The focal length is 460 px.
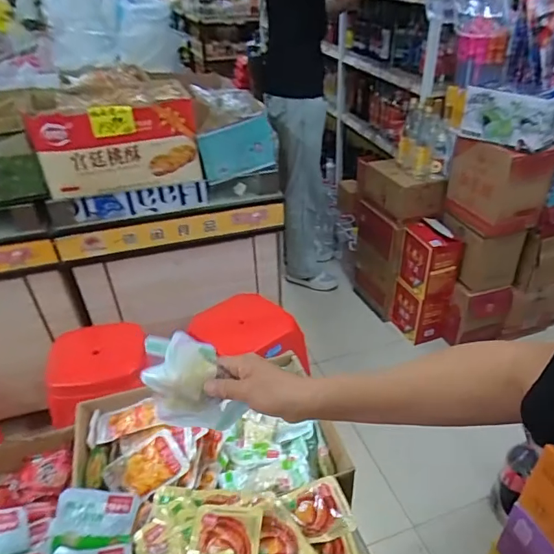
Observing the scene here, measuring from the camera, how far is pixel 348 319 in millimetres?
2286

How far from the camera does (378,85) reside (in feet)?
8.67

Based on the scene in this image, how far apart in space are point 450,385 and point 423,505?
1.19 metres

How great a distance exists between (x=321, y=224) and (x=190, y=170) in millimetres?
1469

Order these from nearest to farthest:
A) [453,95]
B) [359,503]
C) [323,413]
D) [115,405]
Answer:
1. [323,413]
2. [115,405]
3. [359,503]
4. [453,95]

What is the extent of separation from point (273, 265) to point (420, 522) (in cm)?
99.2

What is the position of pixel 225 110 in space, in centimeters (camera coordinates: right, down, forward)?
(-14.6, -48.2, 144.1)

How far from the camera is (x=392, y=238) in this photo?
7.113 feet

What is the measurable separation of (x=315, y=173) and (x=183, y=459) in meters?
1.75

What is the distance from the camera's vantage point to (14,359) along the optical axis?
1.58 m

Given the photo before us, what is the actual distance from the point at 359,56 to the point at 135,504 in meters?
2.72

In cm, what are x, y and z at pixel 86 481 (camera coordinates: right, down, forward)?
(-25.2, 27.1, 59.8)

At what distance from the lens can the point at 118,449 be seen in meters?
0.65

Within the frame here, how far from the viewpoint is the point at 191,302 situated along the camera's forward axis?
1.63 m

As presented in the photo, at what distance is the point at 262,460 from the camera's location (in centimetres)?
64.5

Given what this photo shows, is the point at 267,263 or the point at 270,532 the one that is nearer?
the point at 270,532

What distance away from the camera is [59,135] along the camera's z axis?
1.22 metres

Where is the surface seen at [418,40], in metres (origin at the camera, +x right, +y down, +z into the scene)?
(0.637, -1.038, 2.158)

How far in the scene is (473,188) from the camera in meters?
1.79

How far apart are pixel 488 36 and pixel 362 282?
109.2 cm

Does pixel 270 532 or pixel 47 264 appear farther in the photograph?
pixel 47 264

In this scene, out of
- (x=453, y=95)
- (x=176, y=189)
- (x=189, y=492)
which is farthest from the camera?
(x=453, y=95)
